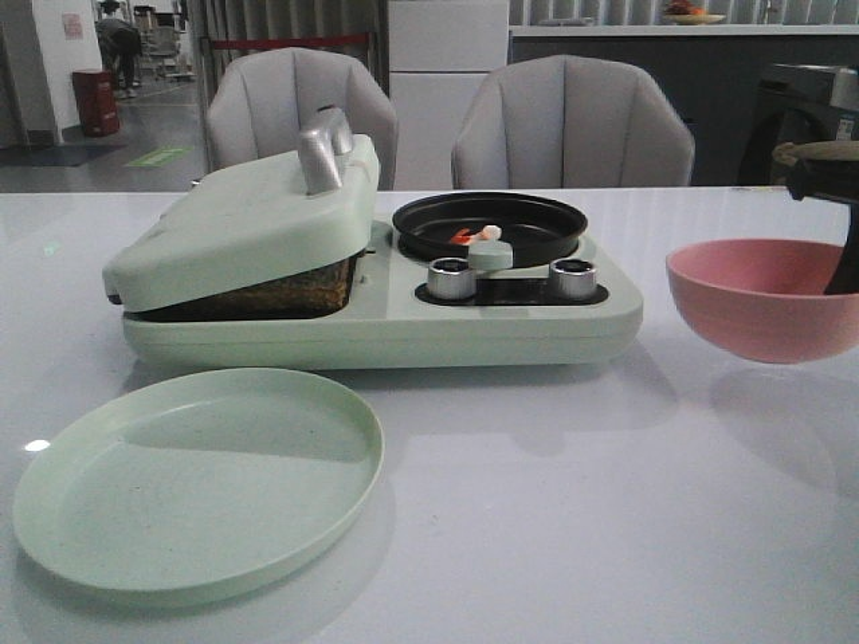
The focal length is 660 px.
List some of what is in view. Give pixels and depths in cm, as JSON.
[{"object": "green round plate", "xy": [212, 486], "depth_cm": 35.3}]
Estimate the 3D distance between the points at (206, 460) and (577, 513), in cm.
20.8
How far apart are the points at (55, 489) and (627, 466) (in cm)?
31.3
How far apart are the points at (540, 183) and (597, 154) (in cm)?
13.2
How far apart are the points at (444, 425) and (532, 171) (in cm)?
106.9
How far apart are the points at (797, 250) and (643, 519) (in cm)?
25.3
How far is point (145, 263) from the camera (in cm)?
40.9
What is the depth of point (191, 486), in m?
0.354
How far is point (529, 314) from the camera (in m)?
0.430
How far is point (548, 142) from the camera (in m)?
1.406
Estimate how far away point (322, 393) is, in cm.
42.1
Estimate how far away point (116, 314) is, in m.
0.583
